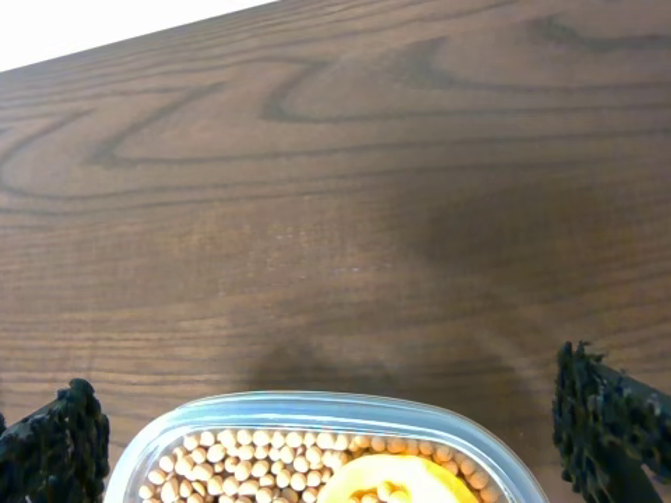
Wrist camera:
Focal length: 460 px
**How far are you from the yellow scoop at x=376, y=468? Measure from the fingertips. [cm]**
9.0 centimeters

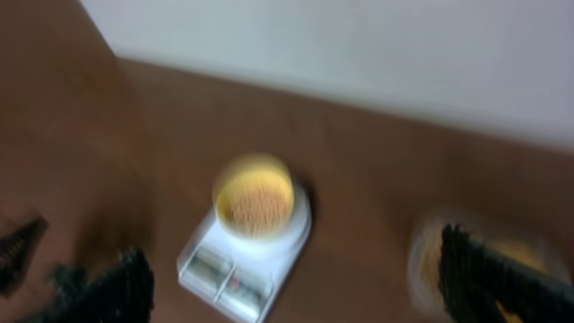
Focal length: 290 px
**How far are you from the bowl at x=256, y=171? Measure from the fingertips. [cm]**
37.3 centimeters

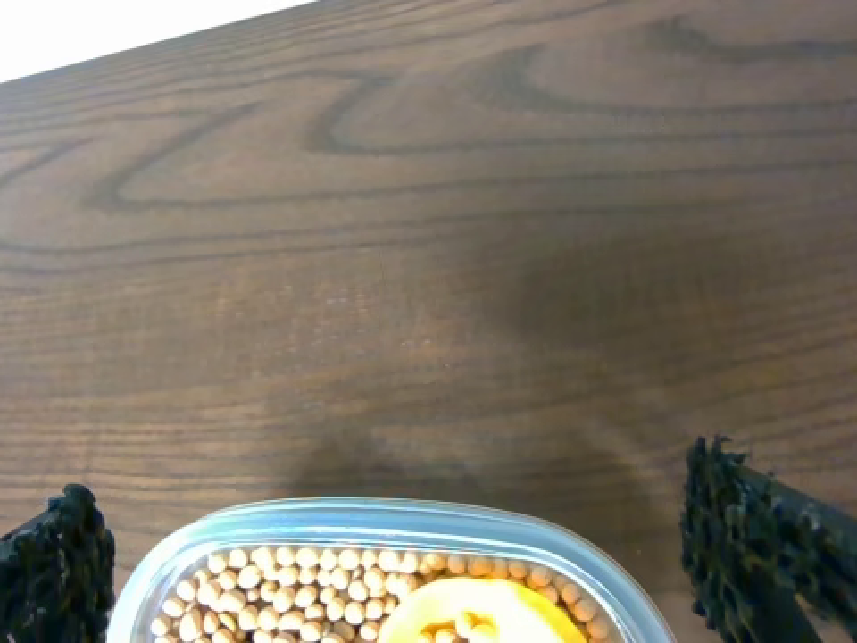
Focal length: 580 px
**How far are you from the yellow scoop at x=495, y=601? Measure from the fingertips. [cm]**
8.8 centimeters

